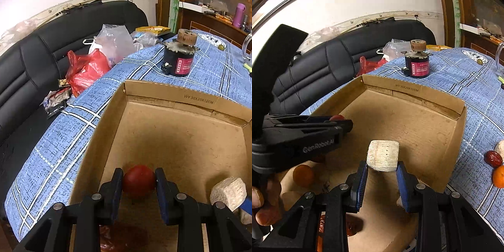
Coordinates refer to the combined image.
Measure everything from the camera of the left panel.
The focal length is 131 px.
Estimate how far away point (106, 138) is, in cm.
13.7
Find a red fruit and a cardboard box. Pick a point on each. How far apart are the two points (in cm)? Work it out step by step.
Red fruit: at (138, 180), depth ≈ 10.3 cm
Cardboard box: at (187, 134), depth ≈ 15.7 cm
Offset across the image ≈ 7.3 cm
Depth offset = 15.7 − 10.3 = 5.4 cm
Total distance = √(offset across the image² + depth offset²) = √(7.3² + 5.4²) = 9.1 cm
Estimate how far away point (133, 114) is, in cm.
17.3
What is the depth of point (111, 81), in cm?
19.5
